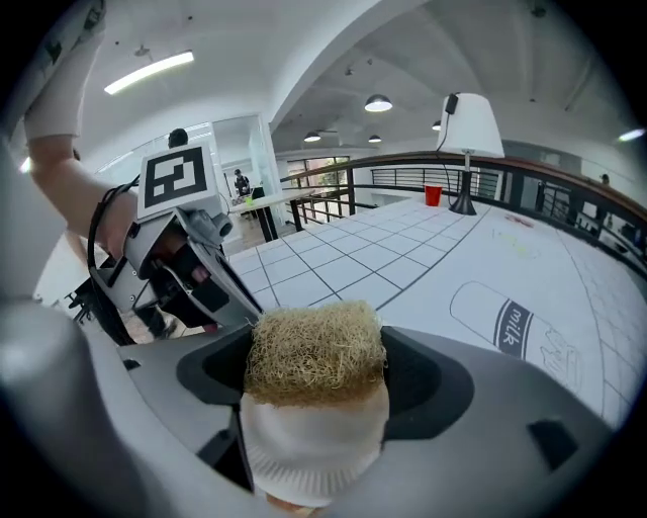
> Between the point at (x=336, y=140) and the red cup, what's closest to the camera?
the red cup
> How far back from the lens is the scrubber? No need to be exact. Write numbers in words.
sixty-eight millimetres
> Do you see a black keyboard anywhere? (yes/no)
no
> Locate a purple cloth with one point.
no purple cloth in this image
